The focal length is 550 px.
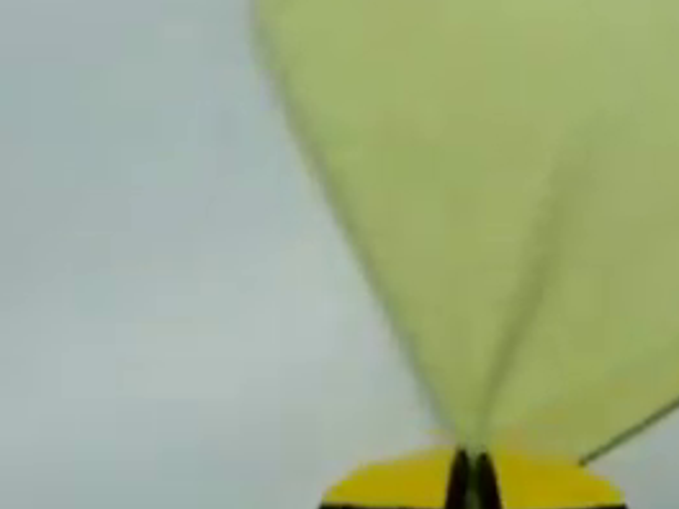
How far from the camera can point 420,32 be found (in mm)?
186

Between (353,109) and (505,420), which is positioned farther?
(353,109)

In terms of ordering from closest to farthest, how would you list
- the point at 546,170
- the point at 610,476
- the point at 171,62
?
the point at 610,476
the point at 546,170
the point at 171,62

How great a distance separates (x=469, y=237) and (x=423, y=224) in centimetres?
1.3

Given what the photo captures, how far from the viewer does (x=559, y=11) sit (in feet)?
0.64

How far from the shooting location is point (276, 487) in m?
0.12

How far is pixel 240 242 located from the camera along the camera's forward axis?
151 mm

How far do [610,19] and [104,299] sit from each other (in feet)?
0.71

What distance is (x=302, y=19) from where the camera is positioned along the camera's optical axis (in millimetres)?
189

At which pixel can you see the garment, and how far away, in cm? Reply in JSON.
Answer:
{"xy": [574, 106], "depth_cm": 17.1}

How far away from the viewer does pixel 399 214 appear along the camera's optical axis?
0.15m

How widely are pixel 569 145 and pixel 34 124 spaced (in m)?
0.19

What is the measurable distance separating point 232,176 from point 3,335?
8.6 cm

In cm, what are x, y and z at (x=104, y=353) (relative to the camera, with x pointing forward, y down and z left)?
(13.7, 2.7, 6.4)

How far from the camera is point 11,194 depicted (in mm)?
160

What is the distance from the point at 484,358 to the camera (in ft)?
0.44

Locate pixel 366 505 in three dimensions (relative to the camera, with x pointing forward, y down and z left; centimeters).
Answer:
(9.1, 4.5, -0.3)

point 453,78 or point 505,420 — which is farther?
point 453,78
